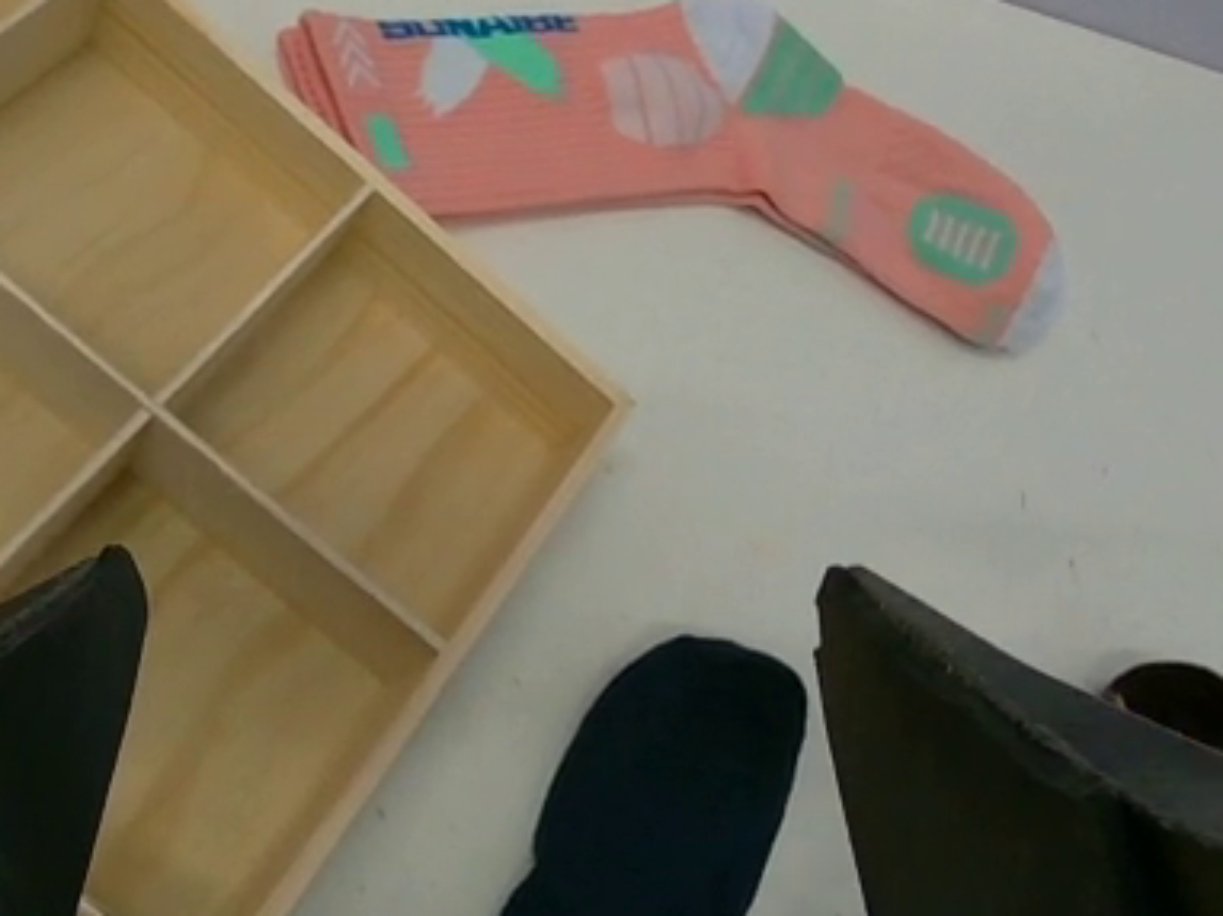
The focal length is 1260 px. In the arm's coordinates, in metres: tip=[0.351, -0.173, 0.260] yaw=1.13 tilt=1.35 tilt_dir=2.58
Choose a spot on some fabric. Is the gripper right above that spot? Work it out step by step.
Fabric: at (702, 97)
Where the gripper would land: (100, 829)
Gap right in the picture ≈ 0.197 m
Gap up in the picture ≈ 0.307 m
Picture right, in the arm's axes = (cos(yaw), sin(yaw)) = (cos(1.13), sin(1.13)) = (0.427, 0.904)
Picture up, in the arm's axes = (-sin(yaw), cos(yaw)) = (-0.904, 0.427)
Move = gap right · picture right + gap up · picture up = 0.197 · (0.427, 0.904) + 0.307 · (-0.904, 0.427) = (-0.193, 0.309) m
New position = tip + move = (0.351, -0.173) + (-0.193, 0.309) = (0.158, 0.136) m
Distance to move = √((-0.193)² + 0.309²) = 0.364 m
Lined up (within 0.02 m)? 0.364 ≥ 0.02, so no
